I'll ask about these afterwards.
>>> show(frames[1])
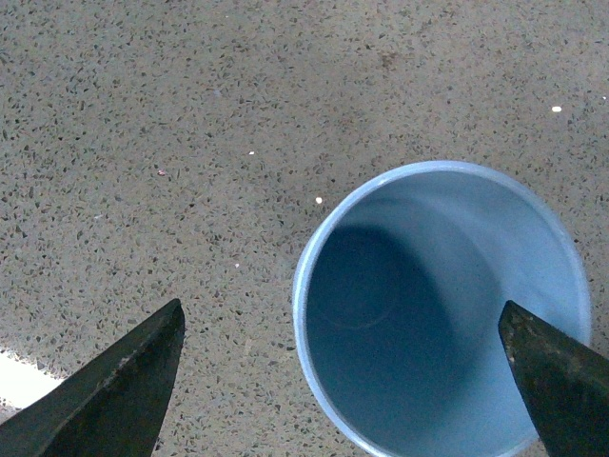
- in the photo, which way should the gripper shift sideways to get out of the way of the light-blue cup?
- left
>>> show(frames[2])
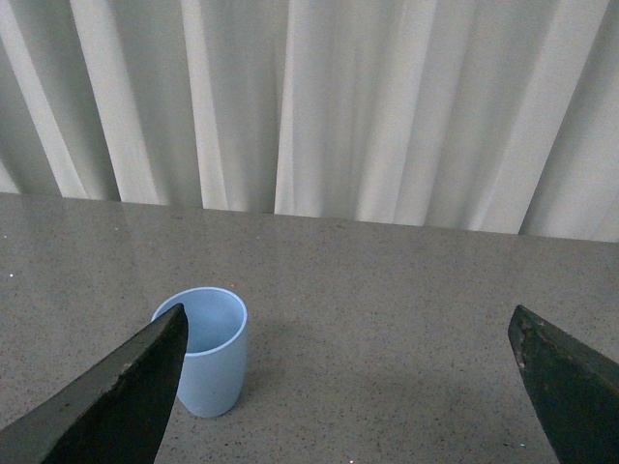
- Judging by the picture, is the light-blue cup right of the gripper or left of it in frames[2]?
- left
